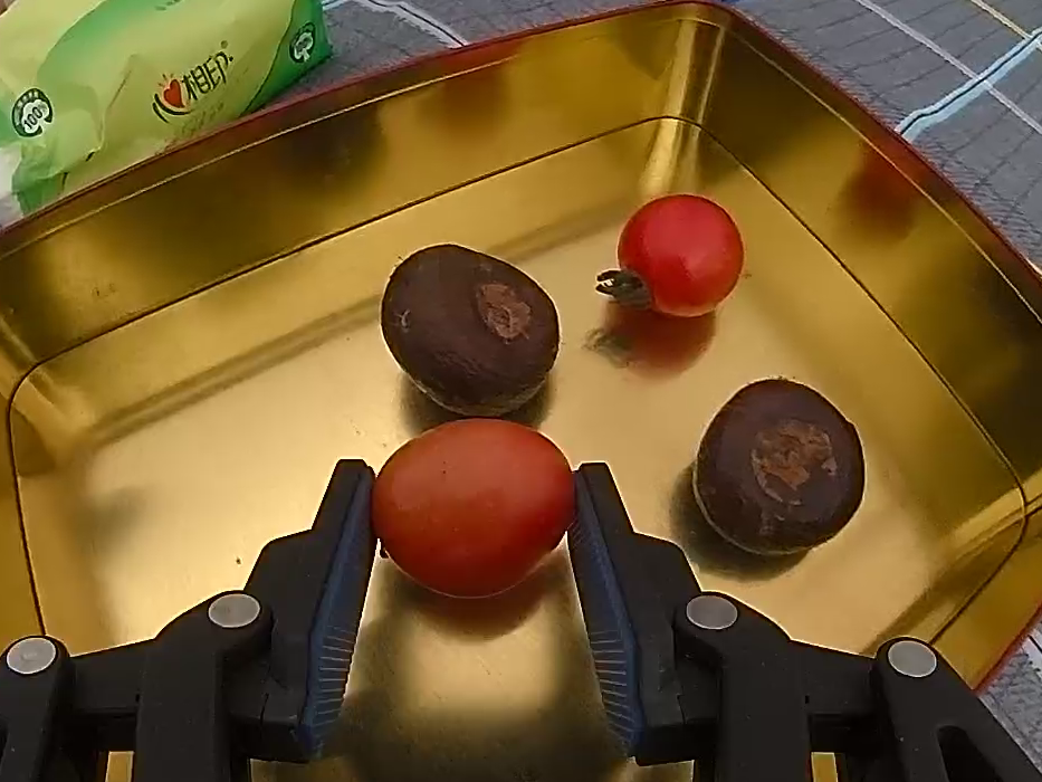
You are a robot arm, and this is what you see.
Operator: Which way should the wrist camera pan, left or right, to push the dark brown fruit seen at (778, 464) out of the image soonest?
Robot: Left.
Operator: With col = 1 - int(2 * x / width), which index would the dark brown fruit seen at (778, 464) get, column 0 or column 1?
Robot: Column 0.
